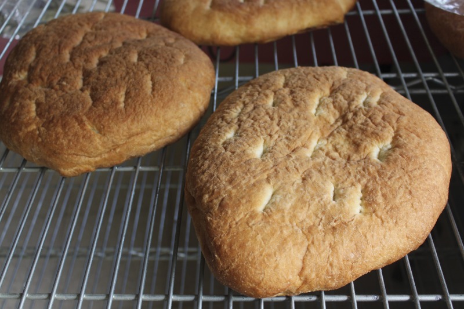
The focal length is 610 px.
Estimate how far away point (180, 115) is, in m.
0.610
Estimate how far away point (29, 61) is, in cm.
66.7
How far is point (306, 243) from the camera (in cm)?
48.5
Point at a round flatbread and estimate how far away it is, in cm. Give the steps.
Pixel: (315, 180)
Endpoints: (192, 217), (447, 141)
Apparent size = √((447 - 192)² + (217 - 141)²) = 266 px
Physical size ≈ 22.5 cm
Depth = focal length · physical size / apparent size = 610 · 22.5 / 266 = 51.6 cm
